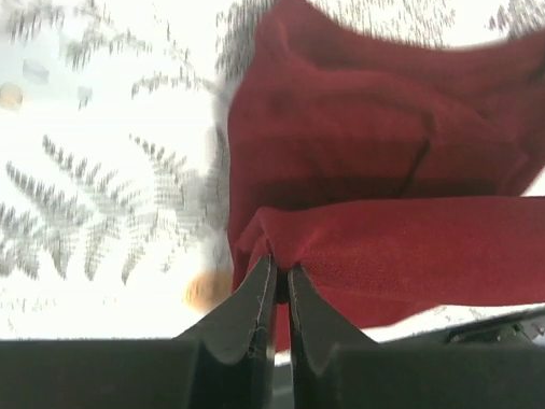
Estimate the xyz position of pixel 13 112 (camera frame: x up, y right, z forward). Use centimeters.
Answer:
(3.5, -9.8, 16.2)

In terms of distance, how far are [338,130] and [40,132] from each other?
0.437ft

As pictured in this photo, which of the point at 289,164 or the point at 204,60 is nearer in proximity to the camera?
the point at 204,60

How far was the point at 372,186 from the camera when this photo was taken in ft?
0.781

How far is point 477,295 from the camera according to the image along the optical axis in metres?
0.185

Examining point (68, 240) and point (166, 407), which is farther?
point (68, 240)

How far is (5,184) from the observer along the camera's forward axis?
0.180 meters

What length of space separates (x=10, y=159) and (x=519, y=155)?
0.923ft

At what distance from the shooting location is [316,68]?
0.183 metres

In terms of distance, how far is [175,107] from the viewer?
18.3 cm

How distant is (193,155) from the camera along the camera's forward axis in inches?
7.94

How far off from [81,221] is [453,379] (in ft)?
0.667

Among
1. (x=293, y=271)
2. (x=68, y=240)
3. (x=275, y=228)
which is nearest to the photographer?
(x=293, y=271)

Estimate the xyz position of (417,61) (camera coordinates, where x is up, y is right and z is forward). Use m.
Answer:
(0.070, 0.071, 0.207)

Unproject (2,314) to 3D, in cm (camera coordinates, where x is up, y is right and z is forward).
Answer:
(-5.9, -14.5, 22.6)

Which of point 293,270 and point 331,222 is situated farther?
point 331,222

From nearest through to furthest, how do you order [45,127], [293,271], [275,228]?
[293,271]
[275,228]
[45,127]

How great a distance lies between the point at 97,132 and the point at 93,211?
0.043 metres

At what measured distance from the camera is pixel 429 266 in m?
0.168

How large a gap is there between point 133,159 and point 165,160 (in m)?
0.014

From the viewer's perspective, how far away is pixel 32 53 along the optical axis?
152 mm

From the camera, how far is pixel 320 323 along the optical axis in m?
0.085

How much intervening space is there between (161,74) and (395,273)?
12.3cm
